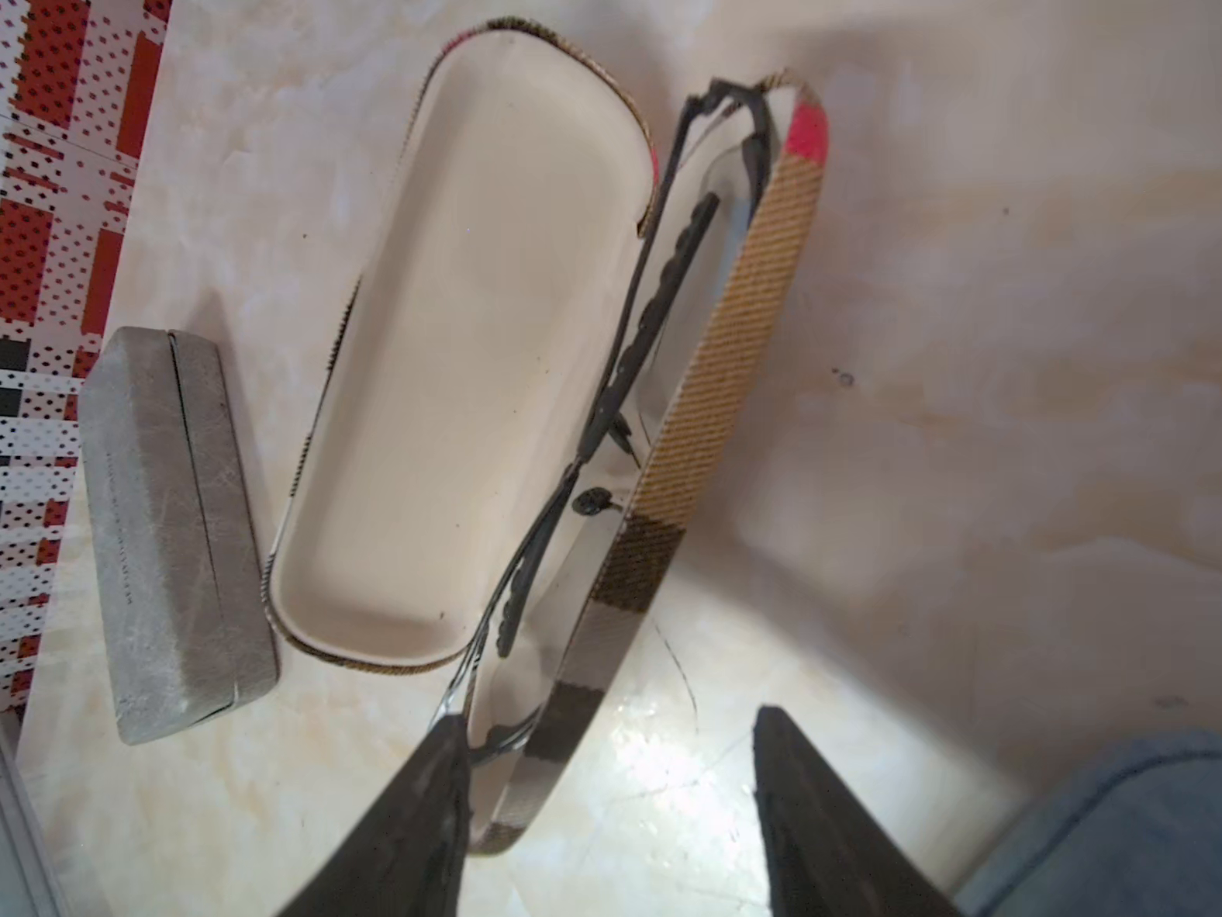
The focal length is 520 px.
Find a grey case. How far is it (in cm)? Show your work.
Position in the image: (189, 641)
Edge pixels: (143, 328), (200, 720)
Size in pixels = sqrt((200 - 143)^2 + (720 - 328)^2) = 396 px
Real size: about 15.9 cm
Depth = focal length * real size / size in pixels = 520 * 15.9 / 396 = 20.9 cm
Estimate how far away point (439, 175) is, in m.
0.121
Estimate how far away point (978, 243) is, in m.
0.108
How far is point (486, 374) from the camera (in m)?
0.144
